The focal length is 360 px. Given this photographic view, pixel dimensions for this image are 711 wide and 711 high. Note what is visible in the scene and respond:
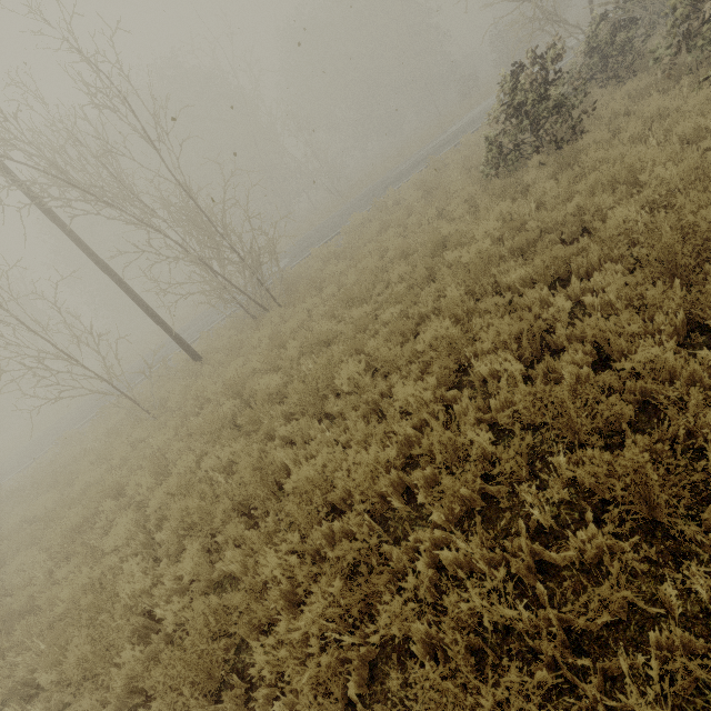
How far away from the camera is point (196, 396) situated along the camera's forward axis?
382 inches

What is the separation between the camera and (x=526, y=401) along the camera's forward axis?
12.3ft

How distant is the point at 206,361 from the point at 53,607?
7.71 m

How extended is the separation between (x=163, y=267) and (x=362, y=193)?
23.3 metres

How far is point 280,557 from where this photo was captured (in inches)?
168

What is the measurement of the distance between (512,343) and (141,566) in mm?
6485

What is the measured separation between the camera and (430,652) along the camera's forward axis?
9.34 feet

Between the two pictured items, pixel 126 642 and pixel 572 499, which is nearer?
pixel 572 499

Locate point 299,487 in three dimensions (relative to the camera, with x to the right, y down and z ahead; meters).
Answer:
(-0.73, 1.72, 4.65)

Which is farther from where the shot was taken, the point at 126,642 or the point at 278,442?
the point at 278,442

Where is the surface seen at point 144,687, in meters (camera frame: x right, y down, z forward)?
(-2.36, 3.71, 3.98)

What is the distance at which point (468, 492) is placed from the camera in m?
3.42

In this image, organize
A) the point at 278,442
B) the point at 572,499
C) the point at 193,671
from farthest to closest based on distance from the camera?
the point at 278,442 > the point at 193,671 > the point at 572,499

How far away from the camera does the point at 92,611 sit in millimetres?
5000

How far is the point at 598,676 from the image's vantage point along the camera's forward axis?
2170 millimetres

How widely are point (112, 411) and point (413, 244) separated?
1373cm

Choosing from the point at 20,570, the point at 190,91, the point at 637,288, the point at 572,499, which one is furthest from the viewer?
the point at 190,91

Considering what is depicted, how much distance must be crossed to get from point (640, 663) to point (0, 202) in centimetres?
1388

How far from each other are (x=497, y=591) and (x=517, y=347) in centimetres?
292

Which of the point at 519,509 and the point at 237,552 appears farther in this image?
the point at 237,552

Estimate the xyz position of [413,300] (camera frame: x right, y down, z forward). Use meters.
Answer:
(1.14, -1.08, 6.96)

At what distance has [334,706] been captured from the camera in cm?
286

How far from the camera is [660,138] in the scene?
264 inches
